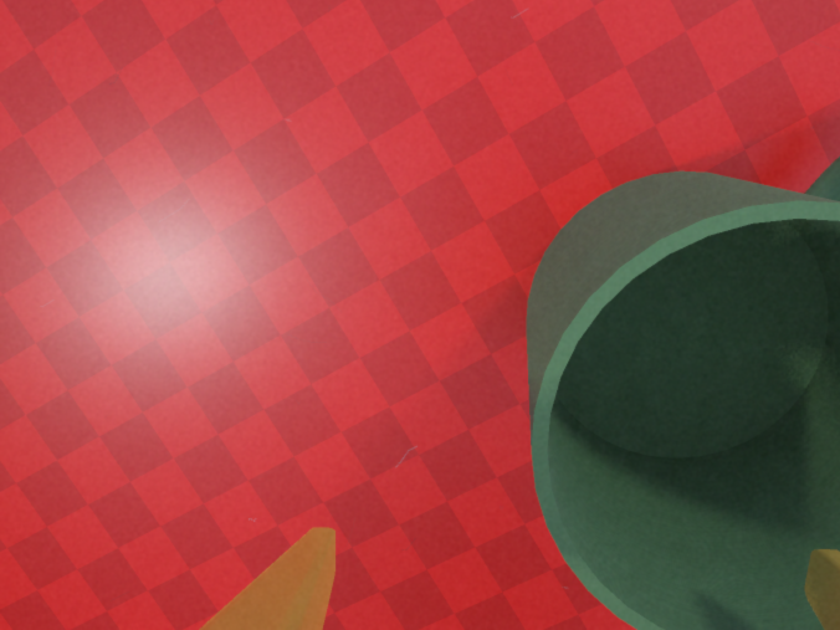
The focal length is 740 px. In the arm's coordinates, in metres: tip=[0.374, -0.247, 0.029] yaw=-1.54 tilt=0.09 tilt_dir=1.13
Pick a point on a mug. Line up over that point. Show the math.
Mug: pixel (717, 392)
Where the gripper would land: (568, 542)
Gap right in the image ~ 0.050 m
Gap up in the image ~ 0.002 m
Image right, in the arm's axes = (cos(yaw), sin(yaw)) = (cos(-1.54), sin(-1.54)) = (0.031, -1.000)
Image up, in the arm's axes = (-sin(yaw), cos(yaw)) = (1.000, 0.031)
Move = gap right * image right + gap up * image up = 0.050 * (0.031, -1.000) + 0.002 * (1.000, 0.031) = (0.004, -0.050) m
Goal = tip + move = (0.374, -0.247) + (0.004, -0.050) = (0.378, -0.297) m
Length of the move = sqrt(0.004**2 + (-0.050)**2) = 0.050 m
Lined up to begin with (within 0.02 m)? 0.050 >= 0.02, so no
